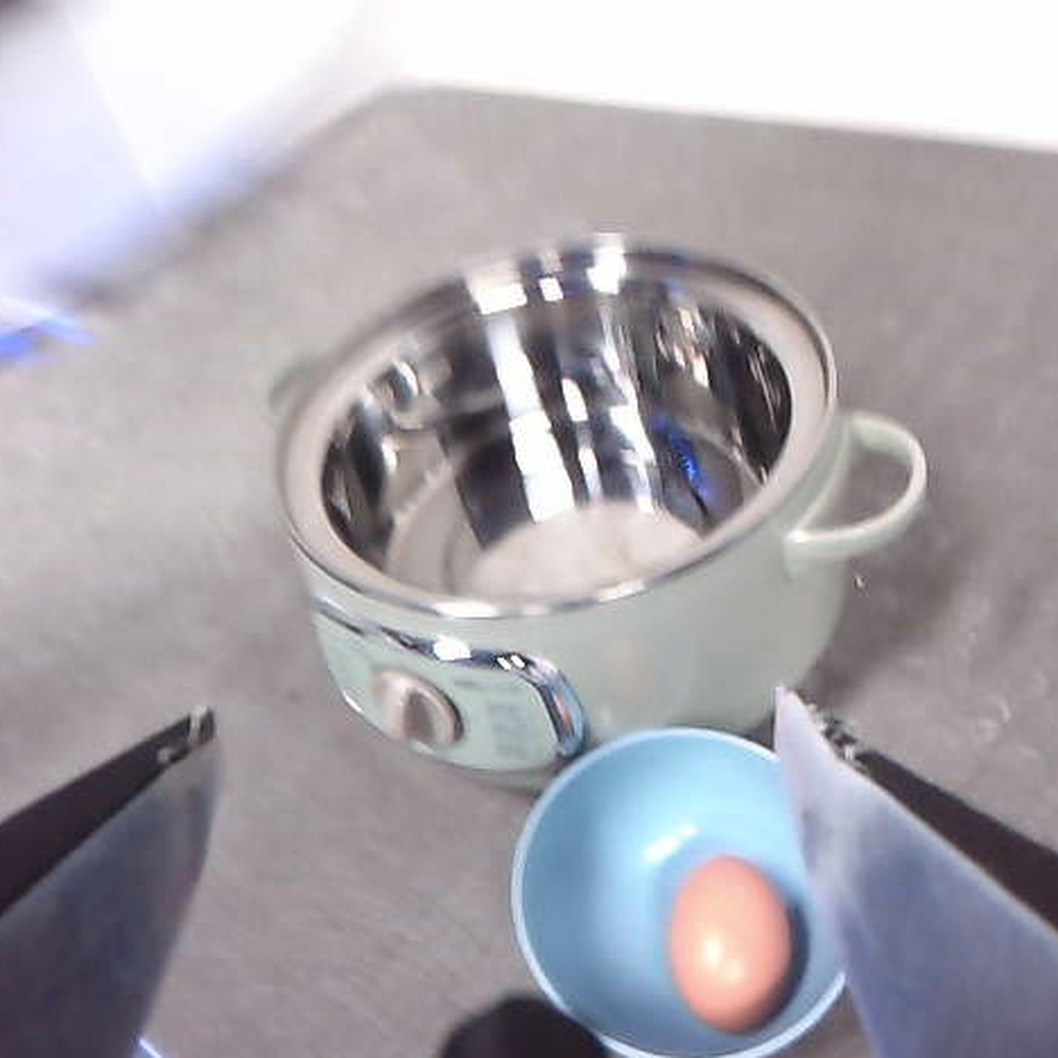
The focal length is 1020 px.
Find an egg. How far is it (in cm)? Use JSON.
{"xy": [729, 932], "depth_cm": 35.5}
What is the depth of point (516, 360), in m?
0.487
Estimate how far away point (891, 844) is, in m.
0.104
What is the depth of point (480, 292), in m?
0.474
